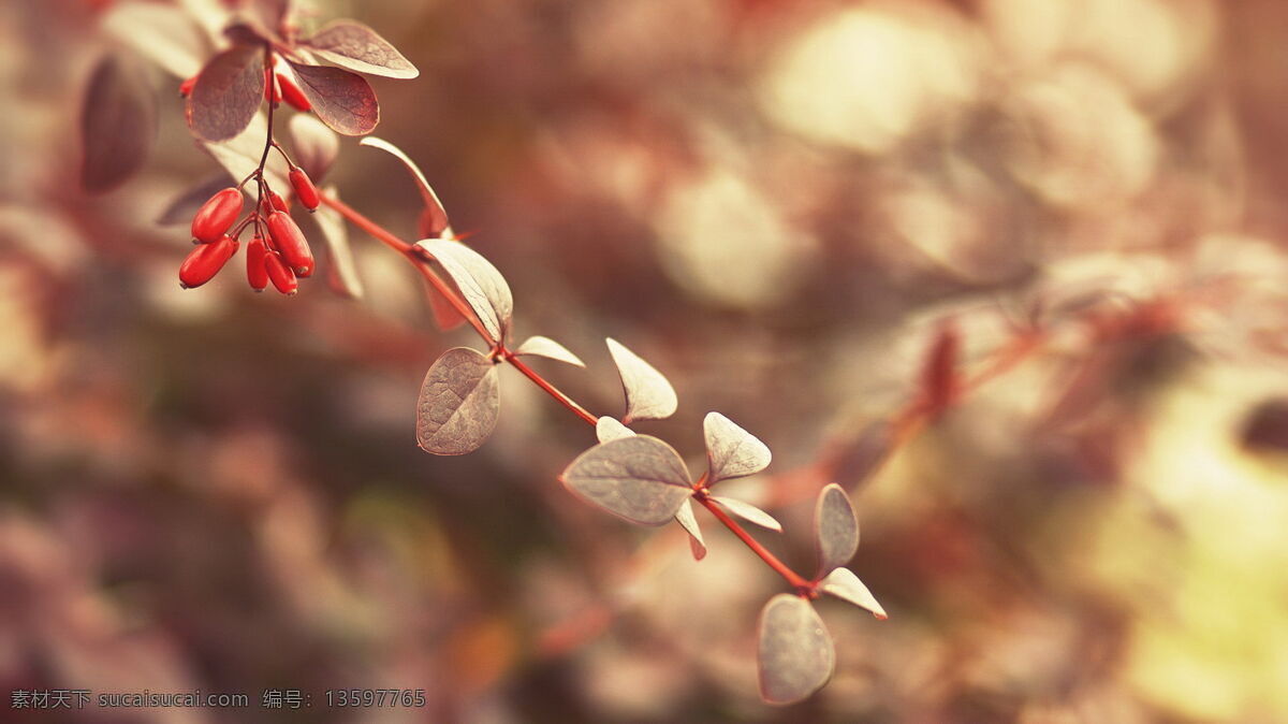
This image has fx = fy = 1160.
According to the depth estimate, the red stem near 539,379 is 19.1 cm from the camera.
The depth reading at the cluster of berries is 19.7 cm.
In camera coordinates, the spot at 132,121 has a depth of 22.0 cm.
